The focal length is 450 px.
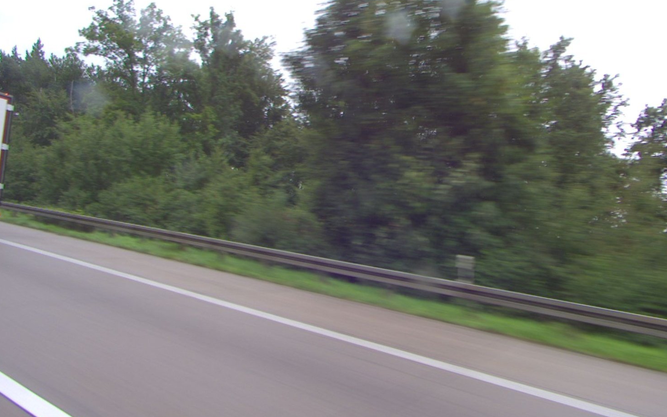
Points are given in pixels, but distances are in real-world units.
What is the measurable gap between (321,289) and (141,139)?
20.5m

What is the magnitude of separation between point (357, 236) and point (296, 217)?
6305 mm

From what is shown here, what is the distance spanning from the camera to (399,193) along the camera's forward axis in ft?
44.4

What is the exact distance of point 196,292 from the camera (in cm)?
867

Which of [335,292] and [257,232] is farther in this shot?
[257,232]

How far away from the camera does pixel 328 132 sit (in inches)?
668

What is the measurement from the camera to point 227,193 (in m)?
20.5

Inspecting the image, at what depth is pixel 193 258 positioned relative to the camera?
13.9 m

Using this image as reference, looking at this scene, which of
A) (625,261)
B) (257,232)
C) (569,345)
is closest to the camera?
(569,345)

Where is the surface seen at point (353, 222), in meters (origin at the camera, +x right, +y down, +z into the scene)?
(0.66, 0.44, 14.60)

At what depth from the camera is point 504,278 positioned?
12.1 m

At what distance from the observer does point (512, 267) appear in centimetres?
1187

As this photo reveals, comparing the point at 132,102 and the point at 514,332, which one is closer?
the point at 514,332

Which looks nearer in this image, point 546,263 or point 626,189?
point 546,263

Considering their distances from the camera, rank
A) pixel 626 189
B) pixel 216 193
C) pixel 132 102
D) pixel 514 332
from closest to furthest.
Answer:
1. pixel 514 332
2. pixel 626 189
3. pixel 216 193
4. pixel 132 102

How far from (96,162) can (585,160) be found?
3154 centimetres

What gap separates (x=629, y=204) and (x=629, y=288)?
4288 millimetres

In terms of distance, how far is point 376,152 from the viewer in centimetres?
1407

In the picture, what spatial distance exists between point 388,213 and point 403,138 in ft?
7.59

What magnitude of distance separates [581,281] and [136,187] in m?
19.8

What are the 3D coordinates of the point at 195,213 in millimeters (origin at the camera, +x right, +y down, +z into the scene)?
(-6138, 219, 20744)

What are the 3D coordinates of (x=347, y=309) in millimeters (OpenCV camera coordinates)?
(283, 1895, 8639)

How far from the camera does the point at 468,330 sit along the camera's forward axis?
26.0 feet
